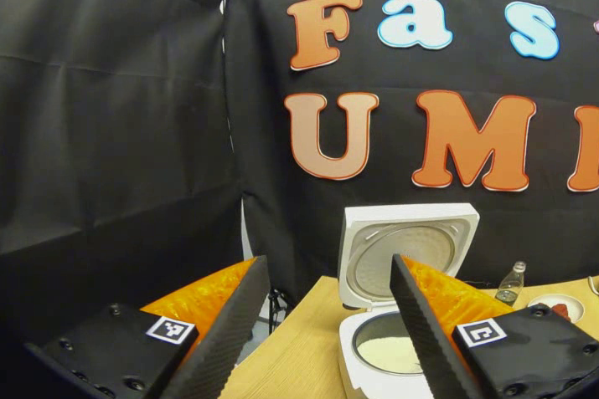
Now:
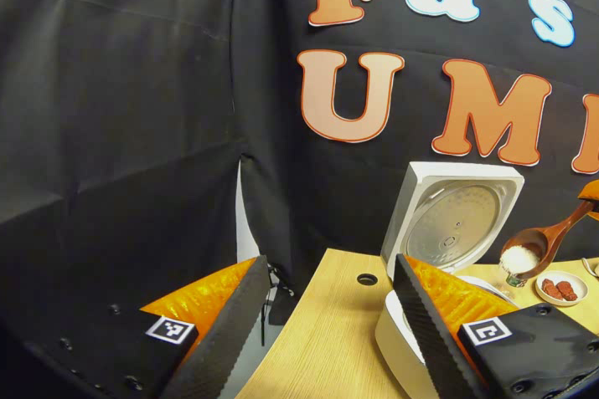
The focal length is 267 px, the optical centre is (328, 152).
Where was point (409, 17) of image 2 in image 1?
[382, 51]
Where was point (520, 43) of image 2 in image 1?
[498, 62]
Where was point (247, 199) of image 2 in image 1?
[251, 232]
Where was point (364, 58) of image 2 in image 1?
[341, 99]
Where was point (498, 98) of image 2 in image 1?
[477, 125]
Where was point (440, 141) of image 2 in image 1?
[420, 174]
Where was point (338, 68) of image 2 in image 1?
[320, 110]
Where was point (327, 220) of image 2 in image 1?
[325, 250]
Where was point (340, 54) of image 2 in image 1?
[320, 97]
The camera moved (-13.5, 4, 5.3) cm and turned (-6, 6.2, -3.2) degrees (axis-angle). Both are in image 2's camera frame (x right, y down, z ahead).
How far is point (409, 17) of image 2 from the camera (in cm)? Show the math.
Same point in image 1: (382, 51)
Lens distortion: too large to triangulate
Depth by eye ≈ 68.4 cm
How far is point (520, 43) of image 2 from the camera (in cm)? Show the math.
Same point in image 1: (498, 62)
Lens distortion: too large to triangulate
Depth by eye ≈ 59.2 cm
